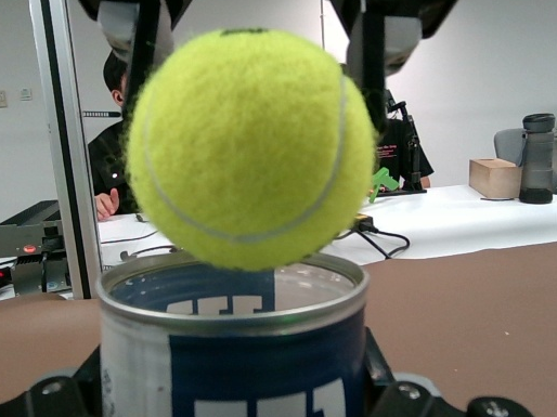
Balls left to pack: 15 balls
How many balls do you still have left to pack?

15 balls

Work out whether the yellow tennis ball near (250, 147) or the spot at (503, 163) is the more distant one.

the spot at (503, 163)

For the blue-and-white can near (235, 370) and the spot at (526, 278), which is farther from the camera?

the spot at (526, 278)

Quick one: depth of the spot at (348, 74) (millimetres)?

182 mm

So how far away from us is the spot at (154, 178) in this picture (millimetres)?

88 mm

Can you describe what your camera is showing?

A yellow-green tennis ball is held just above an open blue-and-white can, with a brown tabletop, a white table with cables and a person partly hidden in the background.

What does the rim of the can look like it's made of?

It looks like it's made of metal.

